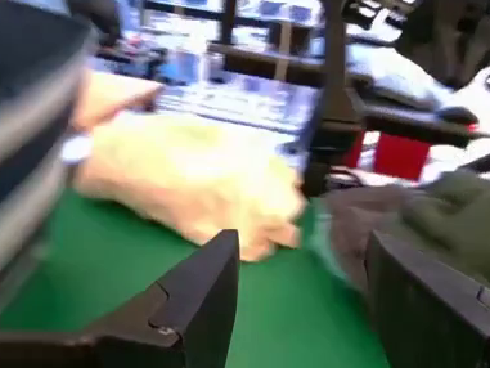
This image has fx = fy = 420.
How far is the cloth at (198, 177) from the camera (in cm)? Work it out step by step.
True span ~ 30.0 cm
Opposite edges: (93, 141), (299, 213)
Span in the image = sqrt((299 - 93)**2 + (213 - 141)**2) = 218 px
Depth = focal length * true span / span in the image = 420 * 30.0 / 218 = 57.8 cm
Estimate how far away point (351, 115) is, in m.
0.631
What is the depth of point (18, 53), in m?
0.374
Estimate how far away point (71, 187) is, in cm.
60.4
